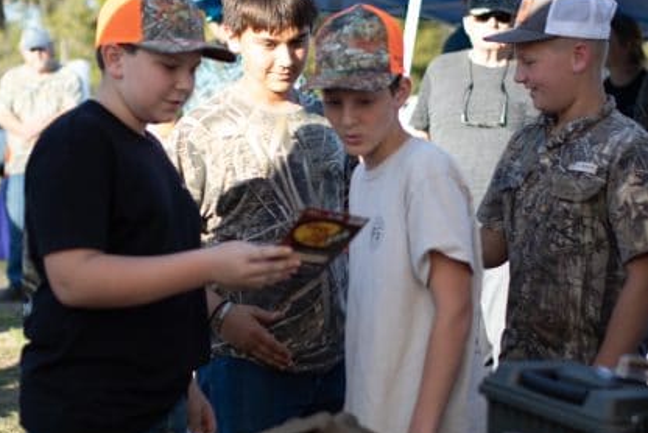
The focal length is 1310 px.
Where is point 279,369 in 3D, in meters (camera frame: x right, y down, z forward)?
(-0.12, 0.41, 3.50)

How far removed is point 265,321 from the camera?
343 cm

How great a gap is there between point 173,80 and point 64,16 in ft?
122

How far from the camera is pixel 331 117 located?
2.91 m

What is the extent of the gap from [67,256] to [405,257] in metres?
0.73

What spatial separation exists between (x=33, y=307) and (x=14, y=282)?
331 inches

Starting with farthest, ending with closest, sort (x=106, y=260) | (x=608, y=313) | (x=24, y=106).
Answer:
(x=24, y=106) → (x=608, y=313) → (x=106, y=260)

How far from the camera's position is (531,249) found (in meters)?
3.26

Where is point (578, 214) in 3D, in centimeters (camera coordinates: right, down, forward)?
(61, -1, 316)

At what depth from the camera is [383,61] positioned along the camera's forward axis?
2.81m

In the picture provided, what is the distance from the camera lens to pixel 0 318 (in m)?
10.1

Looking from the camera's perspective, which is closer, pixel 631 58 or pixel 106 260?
pixel 106 260

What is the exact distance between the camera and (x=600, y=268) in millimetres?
3175

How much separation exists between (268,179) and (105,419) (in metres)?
1.07

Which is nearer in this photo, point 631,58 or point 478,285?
point 478,285

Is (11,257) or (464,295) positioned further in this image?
(11,257)

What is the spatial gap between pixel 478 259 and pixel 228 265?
622 millimetres

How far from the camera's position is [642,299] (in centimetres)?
301

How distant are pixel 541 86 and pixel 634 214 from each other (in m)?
0.40

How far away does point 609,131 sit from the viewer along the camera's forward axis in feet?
10.4

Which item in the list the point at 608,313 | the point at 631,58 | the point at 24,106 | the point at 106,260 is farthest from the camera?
the point at 24,106

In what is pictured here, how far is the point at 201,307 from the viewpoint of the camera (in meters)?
2.93

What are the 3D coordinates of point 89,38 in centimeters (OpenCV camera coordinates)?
(-677, -515, 3769)
